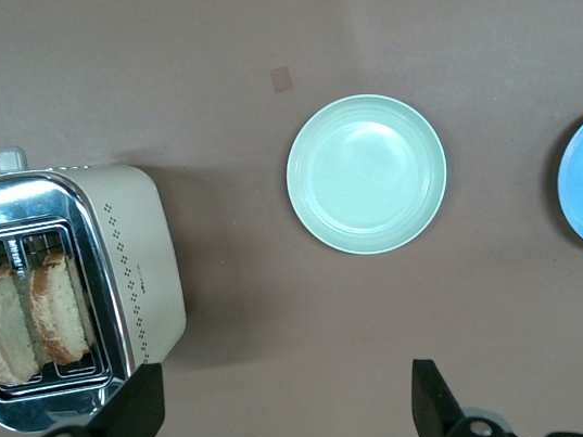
Q: Compute the norm of the vector from the surface at (570, 39) to the surface at (37, 389). (in centimetres) Answer in JSON.
A: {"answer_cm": 71.3}
Q: What is the direct line distance between the surface at (350, 164) and the surface at (54, 228) in centimetres? Answer in JSON.
A: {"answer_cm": 33.0}
Q: From the camera's point of view, which is nearer: the surface at (26, 18) or the surface at (54, 228)? Answer in JSON.
A: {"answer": "surface at (54, 228)"}
Q: Tell me the distance between the camera and the surface at (350, 164). (in centimetres) Answer in JSON.
A: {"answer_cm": 53.2}
Q: Depth reading at the surface at (570, 39) in centimetres? Answer in JSON.
A: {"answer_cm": 49.8}
Q: Determine the additional camera distance of the surface at (231, 261) over the surface at (1, 227). (in centimetres) Answer in JSON.
A: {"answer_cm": 18.2}
Q: Tell me how far into the scene the surface at (37, 389) sits, measured from the camera. (in centimetres) Answer in JSON.
A: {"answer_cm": 41.9}
